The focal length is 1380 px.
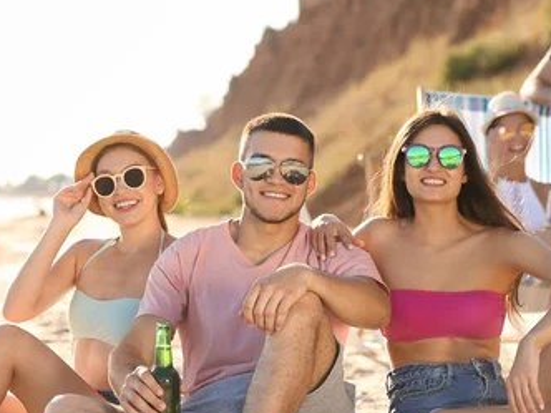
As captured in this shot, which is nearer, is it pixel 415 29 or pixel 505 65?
pixel 505 65

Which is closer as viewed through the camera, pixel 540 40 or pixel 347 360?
pixel 347 360

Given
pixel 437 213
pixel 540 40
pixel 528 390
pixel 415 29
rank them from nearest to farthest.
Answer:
pixel 528 390 < pixel 437 213 < pixel 540 40 < pixel 415 29

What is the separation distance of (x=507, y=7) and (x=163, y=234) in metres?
26.3

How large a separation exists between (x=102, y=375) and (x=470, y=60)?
2174 centimetres

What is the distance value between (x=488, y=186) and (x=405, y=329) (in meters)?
0.50

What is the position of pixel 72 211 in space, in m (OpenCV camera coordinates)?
(-0.60, 0.01, 4.10)

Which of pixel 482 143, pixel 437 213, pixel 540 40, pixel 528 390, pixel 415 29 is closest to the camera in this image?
pixel 528 390

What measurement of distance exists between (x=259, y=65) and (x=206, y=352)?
40.6 m

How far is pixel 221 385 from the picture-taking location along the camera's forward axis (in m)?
3.59

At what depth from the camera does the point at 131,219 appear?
4082 mm

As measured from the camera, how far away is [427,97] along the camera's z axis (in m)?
7.15

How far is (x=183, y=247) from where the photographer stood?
3750mm

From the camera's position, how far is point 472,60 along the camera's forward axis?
985 inches

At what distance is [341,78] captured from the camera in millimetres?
37267

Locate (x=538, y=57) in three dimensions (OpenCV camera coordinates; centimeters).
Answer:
(449, -255, 2351)

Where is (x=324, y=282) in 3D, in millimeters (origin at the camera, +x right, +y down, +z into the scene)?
(121, 189, 3409)

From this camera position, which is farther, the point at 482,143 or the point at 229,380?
the point at 482,143

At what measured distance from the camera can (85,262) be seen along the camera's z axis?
413 cm

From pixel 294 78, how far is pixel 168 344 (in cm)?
3720

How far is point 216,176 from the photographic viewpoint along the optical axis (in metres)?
42.5

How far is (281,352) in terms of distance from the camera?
3.38 meters

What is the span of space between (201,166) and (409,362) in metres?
41.6
